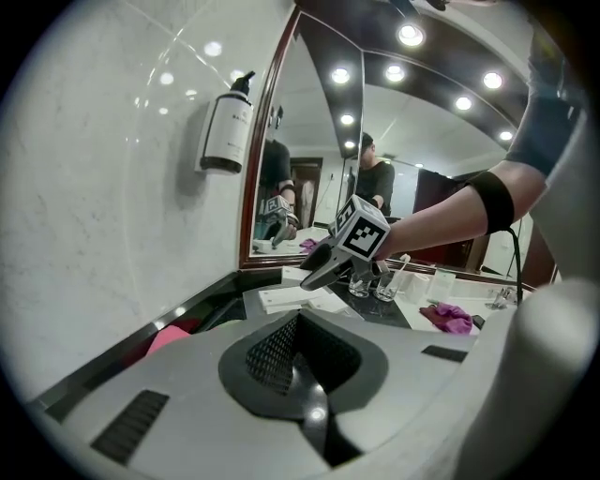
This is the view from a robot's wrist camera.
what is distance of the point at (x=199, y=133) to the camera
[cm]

about 16.3 cm

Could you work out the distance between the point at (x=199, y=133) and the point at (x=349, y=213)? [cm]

about 26.8 cm

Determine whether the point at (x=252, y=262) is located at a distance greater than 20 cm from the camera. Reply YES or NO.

YES

